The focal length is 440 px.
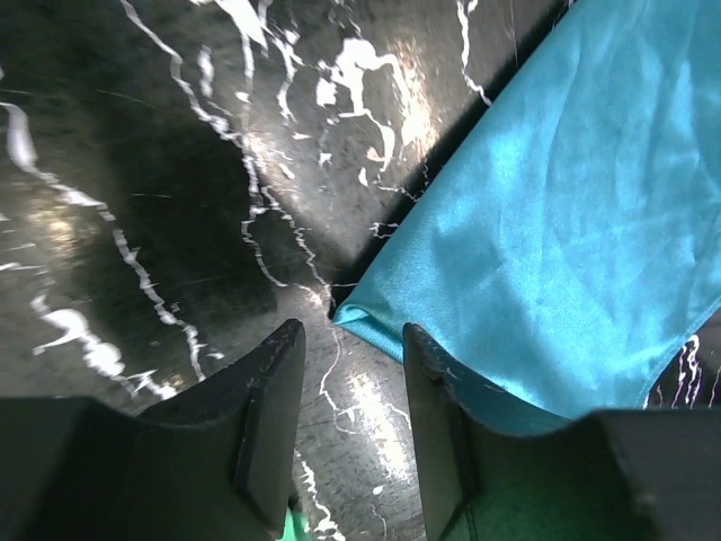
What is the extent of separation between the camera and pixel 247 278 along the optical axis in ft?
0.493

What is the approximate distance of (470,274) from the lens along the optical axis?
18.5cm

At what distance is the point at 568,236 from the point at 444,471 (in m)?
0.162

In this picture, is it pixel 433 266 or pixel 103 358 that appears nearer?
pixel 103 358

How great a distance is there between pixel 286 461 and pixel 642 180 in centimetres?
21.5

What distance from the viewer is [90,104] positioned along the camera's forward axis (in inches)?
4.45

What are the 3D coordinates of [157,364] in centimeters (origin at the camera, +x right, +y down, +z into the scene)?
(-7.0, 3.1, 14.8)

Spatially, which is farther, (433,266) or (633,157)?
(633,157)

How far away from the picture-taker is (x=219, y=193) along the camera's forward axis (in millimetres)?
135

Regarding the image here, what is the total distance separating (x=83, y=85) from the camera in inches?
4.37

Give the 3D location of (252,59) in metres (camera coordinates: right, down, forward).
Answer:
(-0.031, -0.062, 0.125)

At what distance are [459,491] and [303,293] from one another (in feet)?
0.338

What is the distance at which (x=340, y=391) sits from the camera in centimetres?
18.8

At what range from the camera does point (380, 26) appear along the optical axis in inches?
5.36

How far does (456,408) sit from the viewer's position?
7.4cm

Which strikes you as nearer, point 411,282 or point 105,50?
point 105,50

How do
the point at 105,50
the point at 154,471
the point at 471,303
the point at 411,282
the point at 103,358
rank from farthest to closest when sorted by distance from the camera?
1. the point at 471,303
2. the point at 411,282
3. the point at 103,358
4. the point at 105,50
5. the point at 154,471

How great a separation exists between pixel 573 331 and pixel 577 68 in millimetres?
135

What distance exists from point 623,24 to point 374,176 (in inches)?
4.75

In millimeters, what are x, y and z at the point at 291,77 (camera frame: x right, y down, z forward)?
(-21, -59, 131)

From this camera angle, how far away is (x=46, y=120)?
0.362ft

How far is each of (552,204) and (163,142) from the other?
15.8 centimetres

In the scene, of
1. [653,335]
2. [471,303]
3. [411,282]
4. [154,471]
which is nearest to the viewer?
[154,471]
